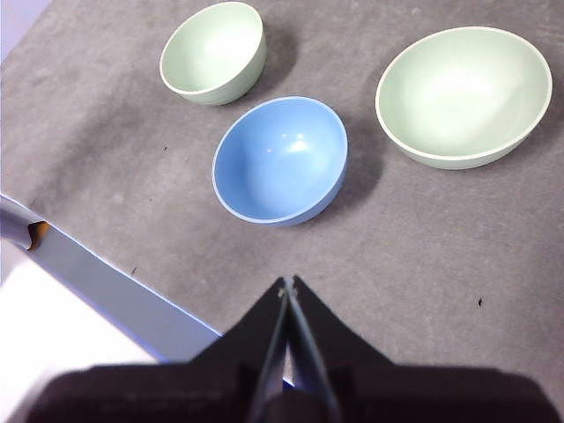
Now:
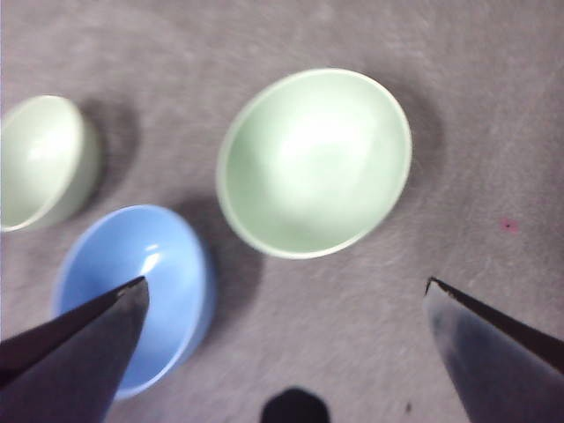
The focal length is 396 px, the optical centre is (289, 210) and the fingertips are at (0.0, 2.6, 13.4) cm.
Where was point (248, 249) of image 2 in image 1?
[372, 161]
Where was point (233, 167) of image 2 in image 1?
[385, 89]
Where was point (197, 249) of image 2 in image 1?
[345, 139]
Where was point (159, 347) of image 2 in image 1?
[278, 205]
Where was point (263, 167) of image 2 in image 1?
[406, 99]
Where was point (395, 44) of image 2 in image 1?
[544, 33]
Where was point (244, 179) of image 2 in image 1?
[391, 101]
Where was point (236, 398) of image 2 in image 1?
[334, 263]
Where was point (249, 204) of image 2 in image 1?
[392, 119]
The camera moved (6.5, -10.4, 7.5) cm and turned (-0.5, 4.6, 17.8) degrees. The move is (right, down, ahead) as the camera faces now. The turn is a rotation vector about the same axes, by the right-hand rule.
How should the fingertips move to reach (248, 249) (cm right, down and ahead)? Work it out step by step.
In image 1: (372, 161)
Lens distortion: small
With the camera's turn undone = (372, 161) rotated by (0.5, -4.6, -17.8) degrees = (321, 140)
Disparity in y = 140 - 249 = -109 px
Pixels from centre = 140 - 210 = -70 px
Depth = (focal length · move down - pixels from centre · move ahead) / disparity = (396 · (-10.4) - (-70) · 7.5) / (-109) = (-4118.4 - (-525)) / (-109) = -3593.4 / (-109) = 33.0 cm
Right of the camera = (x - centre x) · depth / focal length = (248 - 289) · 33.0 / 396 = -3.4 cm
Down from the camera = (y - centre y) · depth / focal length = (249 - 210) · 33.0 / 396 = 3.2 cm
Offset = (right, down, depth) - fingertips = (-3.4, 3.2, 33.0) - (0.0, 2.6, 13.4) = (-3.4, 0.6, 19.6) cm
Between the fingers? no
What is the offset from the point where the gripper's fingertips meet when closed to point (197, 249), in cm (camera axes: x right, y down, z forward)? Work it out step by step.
In image 1: (345, 139)
Lens distortion: small
With the camera's turn undone = (345, 139) rotated by (0.5, -4.6, -17.8) degrees = (289, 127)
Disparity in y = 127 - 249 = -122 px
Pixels from centre = 127 - 210 = -83 px
Depth = (focal length · move down - pixels from centre · move ahead) / disparity = (396 · (-10.4) - (-83) · 7.5) / (-122) = (-4118.4 - (-622.5)) / (-122) = -3495.9 / (-122) = 28.7 cm
Right of the camera = (x - centre x) · depth / focal length = (197 - 289) · 28.7 / 396 = -6.7 cm
Down from the camera = (y - centre y) · depth / focal length = (249 - 210) · 28.7 / 396 = 2.8 cm
Offset = (right, down, depth) - fingertips = (-6.7, 2.8, 28.7) - (0.0, 2.6, 13.4) = (-6.7, 0.2, 15.3) cm
Between the fingers? no
